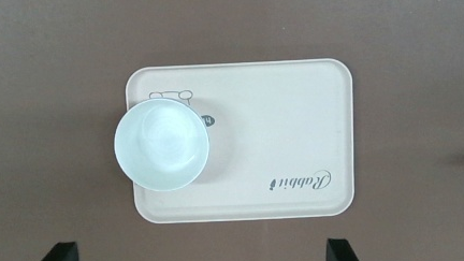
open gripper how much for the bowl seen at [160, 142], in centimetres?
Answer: ~11.9 centimetres
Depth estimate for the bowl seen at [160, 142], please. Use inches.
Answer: ~22.2 inches
